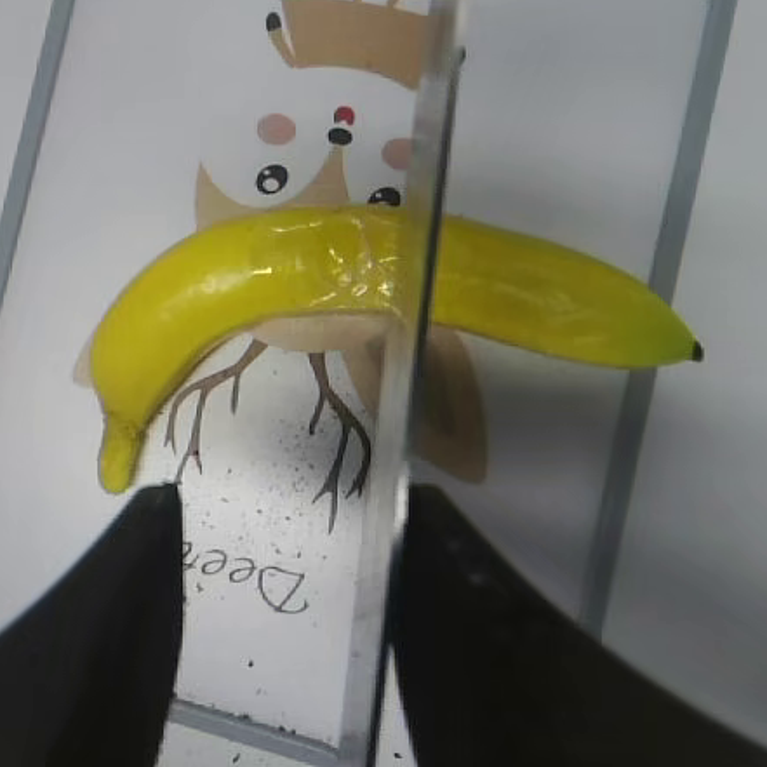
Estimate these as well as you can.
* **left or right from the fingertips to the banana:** right
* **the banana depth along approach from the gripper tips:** 13.1 centimetres
